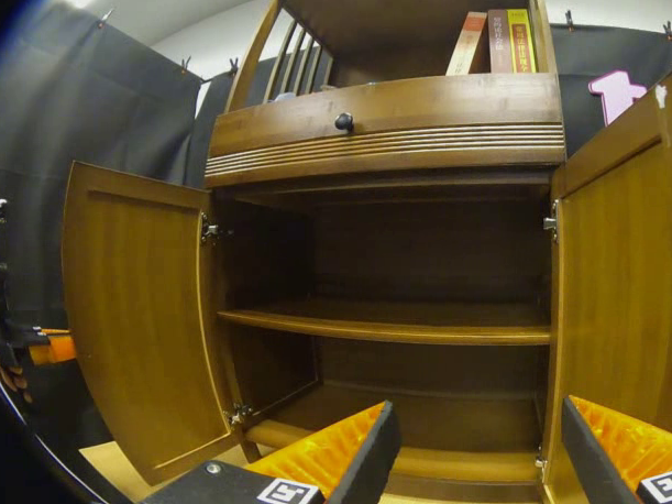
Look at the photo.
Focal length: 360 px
(1) Depth of the surface at (212, 375) from the viewer, in cm? Just the number.
Solution: 58.8
(2) What's the camera depth reading for the surface at (445, 62), in cm? Just the number.
Solution: 78.2
(3) Please tell me the depth of the surface at (321, 3) as seen from the camera. (in cm) Just the number.
Solution: 69.9
(4) What's the spatial distance between the surface at (212, 375) and the surface at (445, 62), in cm? Just the number.
Solution: 98.0
(5) Who's farther from the camera here, the surface at (177, 170) or the surface at (484, 227)?
Solution: surface at (177, 170)
(6) Please report the distance between the lens and the surface at (234, 366). (in cm) Just the number.
Solution: 63.9
(7) I'm wondering how far the surface at (177, 170) is from the surface at (321, 3). (in cm) Just the number.
Solution: 78.9
(8) Estimate depth: the surface at (235, 412). (in cm) Just the number.
Solution: 61.8
